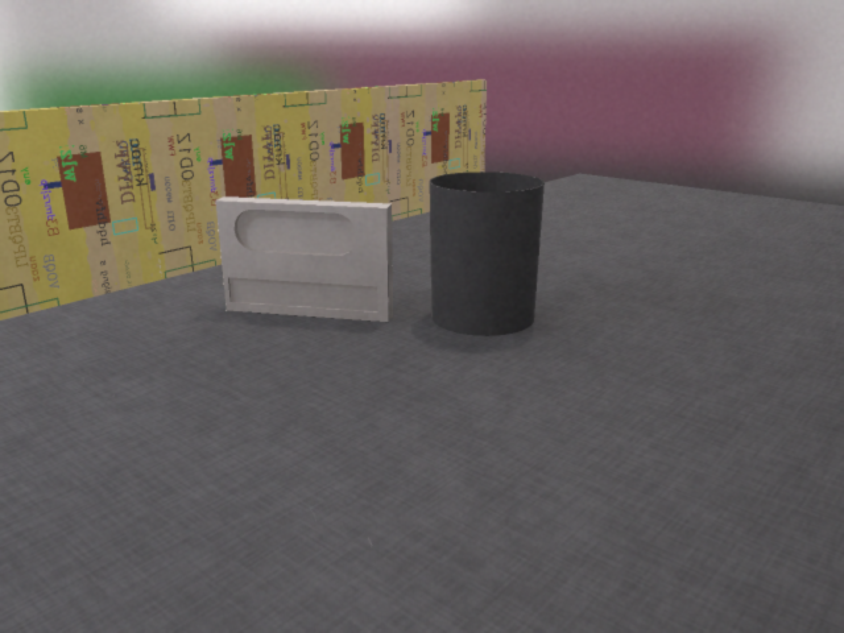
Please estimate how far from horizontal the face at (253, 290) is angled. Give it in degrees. 90
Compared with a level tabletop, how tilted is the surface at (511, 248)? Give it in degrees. 89
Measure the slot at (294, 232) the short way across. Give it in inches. 1.8
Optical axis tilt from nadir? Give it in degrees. 70
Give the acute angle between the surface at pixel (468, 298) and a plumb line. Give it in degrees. 1
